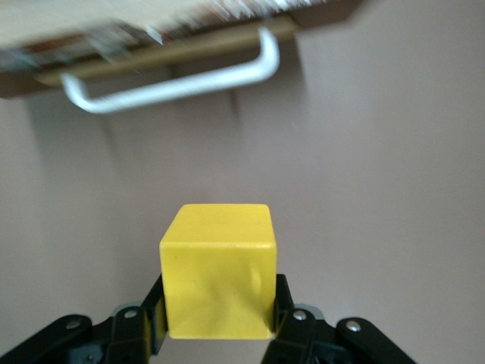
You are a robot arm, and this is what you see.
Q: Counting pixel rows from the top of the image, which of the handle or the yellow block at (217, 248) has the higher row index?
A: The yellow block.
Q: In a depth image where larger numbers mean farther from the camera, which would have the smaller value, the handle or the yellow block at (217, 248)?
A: The yellow block.
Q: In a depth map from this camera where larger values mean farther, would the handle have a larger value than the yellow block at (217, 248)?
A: Yes.
